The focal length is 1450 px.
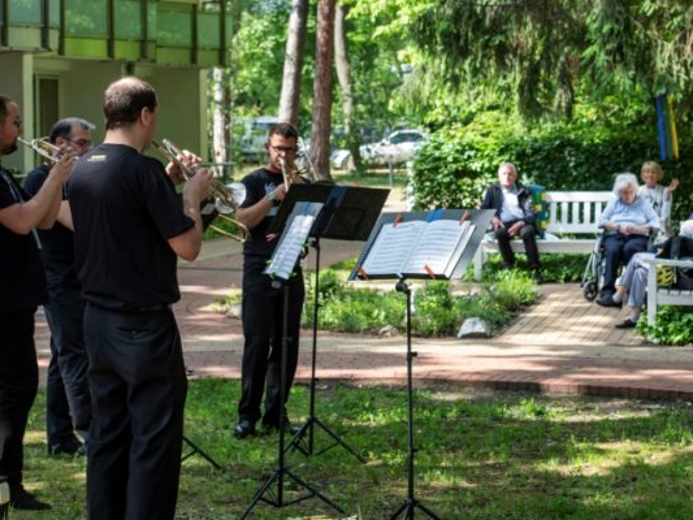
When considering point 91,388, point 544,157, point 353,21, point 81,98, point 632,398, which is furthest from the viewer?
point 353,21

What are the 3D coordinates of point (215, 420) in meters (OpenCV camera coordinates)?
(-0.85, 1.04, 9.35)

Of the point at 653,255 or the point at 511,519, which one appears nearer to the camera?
the point at 511,519

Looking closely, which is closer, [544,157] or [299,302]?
[299,302]

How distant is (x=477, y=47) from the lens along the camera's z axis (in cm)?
1963

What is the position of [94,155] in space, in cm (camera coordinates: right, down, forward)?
(-101, -42, 579)

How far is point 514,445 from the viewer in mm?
8674

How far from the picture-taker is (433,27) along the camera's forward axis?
19409mm

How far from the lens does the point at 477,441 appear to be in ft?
28.7

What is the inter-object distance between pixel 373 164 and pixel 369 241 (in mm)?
43921

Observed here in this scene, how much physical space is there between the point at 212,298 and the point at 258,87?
138ft

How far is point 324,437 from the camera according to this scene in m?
8.86

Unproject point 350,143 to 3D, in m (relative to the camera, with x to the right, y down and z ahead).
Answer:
(0.13, -3.90, 48.50)

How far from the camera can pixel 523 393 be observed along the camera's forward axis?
412 inches

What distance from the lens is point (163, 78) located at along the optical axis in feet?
109

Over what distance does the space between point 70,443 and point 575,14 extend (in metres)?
12.8

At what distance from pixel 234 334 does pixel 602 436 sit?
17.3 feet

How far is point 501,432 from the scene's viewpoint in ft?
29.4

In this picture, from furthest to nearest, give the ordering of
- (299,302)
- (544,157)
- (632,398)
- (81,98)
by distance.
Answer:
(81,98), (544,157), (632,398), (299,302)

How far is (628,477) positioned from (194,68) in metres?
26.1

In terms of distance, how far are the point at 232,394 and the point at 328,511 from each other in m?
3.17

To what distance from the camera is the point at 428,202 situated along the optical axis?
20065 millimetres

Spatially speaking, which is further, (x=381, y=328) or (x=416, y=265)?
(x=381, y=328)
